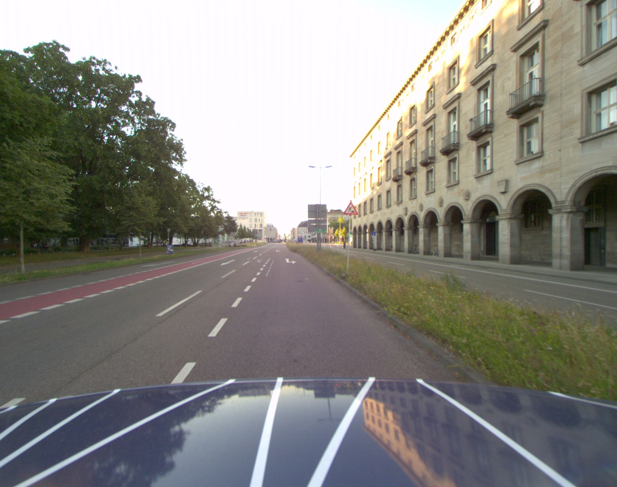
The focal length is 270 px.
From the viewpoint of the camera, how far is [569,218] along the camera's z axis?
15512mm

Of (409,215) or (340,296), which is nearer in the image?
(340,296)

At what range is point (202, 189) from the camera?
57786mm

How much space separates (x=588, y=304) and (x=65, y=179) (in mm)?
20768

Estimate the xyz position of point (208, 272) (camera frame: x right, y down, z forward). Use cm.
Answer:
(-555, 158, 1433)

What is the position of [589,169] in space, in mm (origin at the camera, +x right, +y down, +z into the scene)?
(13272, -3537, 14563)

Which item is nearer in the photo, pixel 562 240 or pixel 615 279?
pixel 615 279

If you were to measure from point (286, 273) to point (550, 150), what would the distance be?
16.0m

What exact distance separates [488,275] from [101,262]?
26.4 meters

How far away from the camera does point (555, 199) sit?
52.9 feet

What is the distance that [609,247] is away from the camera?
17.0 meters

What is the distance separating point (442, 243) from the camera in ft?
87.5

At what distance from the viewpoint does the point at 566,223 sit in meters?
15.7

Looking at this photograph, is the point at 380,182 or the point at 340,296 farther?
the point at 380,182

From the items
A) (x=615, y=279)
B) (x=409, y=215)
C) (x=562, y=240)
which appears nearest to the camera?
(x=615, y=279)

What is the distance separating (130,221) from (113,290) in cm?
1508

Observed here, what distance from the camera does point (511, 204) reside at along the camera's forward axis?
19.0m

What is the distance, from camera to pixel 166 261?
2260cm

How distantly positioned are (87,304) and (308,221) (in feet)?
73.4

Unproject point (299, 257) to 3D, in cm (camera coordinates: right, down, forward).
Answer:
(-98, 128, 2404)

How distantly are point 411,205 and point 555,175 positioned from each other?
16.7 metres

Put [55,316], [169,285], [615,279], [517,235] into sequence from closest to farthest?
1. [55,316]
2. [169,285]
3. [615,279]
4. [517,235]

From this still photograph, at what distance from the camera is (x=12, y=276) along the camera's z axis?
1156 cm
